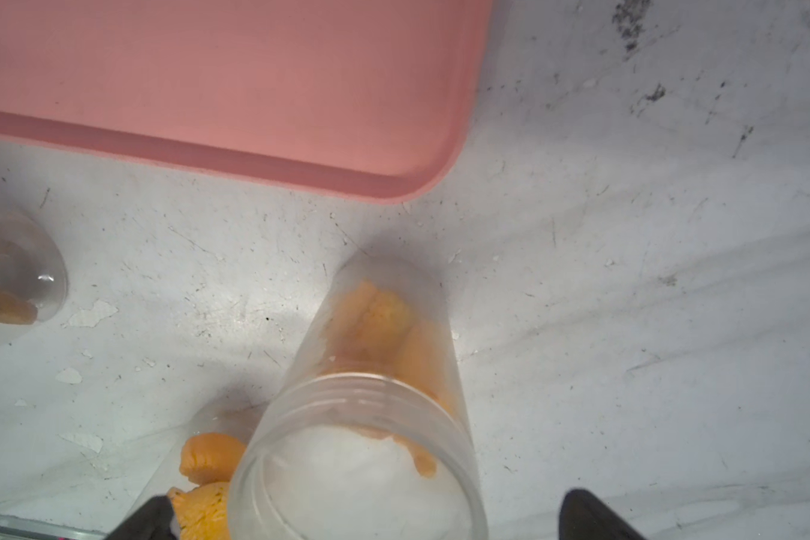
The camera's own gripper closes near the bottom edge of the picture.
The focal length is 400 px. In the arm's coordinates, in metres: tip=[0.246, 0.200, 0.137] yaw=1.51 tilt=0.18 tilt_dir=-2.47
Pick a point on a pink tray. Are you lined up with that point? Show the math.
Pink tray: pixel (265, 57)
Spot straight below the gripper: (396, 307)
Gap right in the picture ~ -0.060 m
Gap up in the picture ~ 0.109 m
Picture right, in the arm's axes = (cos(yaw), sin(yaw)) = (cos(1.51), sin(1.51)) = (0.061, 0.998)
Picture up, in the arm's axes = (-sin(yaw), cos(yaw)) = (-0.998, 0.061)
Move = gap right * picture right + gap up * picture up = -0.060 * (0.061, 0.998) + 0.109 * (-0.998, 0.061) = (-0.112, -0.053) m
Target = tip + move = (0.246, 0.200) + (-0.112, -0.053) = (0.134, 0.147) m
Distance to move = sqrt((-0.112)**2 + (-0.053)**2) = 0.124 m
Lined up (within 0.02 m)? 0.124 >= 0.02, so no
